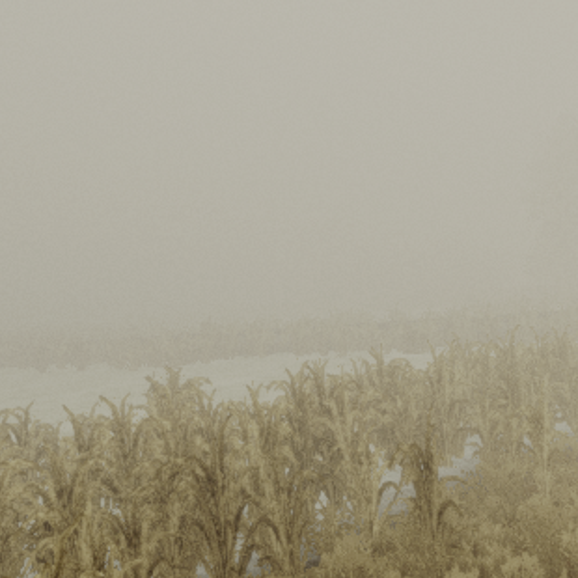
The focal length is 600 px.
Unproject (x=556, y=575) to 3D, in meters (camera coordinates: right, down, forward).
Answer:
(2.69, 2.89, 5.62)

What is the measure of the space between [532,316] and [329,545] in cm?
1832

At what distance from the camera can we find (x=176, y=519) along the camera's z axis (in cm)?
653

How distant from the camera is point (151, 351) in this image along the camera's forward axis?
2978cm

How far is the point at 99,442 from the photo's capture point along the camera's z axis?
730 centimetres

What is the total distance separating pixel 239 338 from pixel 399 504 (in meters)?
25.3

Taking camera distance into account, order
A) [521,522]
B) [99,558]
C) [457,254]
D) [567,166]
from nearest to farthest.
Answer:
[99,558] < [521,522] < [567,166] < [457,254]

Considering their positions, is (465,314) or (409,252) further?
(409,252)

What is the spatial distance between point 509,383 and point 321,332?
1785 cm

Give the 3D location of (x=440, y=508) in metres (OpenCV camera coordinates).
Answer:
(1.52, 2.17, 5.73)

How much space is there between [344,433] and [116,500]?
291cm

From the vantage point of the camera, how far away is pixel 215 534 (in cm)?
615

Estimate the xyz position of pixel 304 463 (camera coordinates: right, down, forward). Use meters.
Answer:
(0.28, 2.39, 8.29)

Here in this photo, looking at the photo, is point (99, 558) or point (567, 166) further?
point (567, 166)

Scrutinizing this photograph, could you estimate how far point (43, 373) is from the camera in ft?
108

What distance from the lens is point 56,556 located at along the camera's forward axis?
3.94m

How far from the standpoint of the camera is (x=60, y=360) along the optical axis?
3441cm

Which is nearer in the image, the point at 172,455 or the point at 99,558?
the point at 99,558

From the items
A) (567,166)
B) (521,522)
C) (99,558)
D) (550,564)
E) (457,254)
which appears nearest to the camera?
(99,558)

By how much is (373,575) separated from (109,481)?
3.48 meters
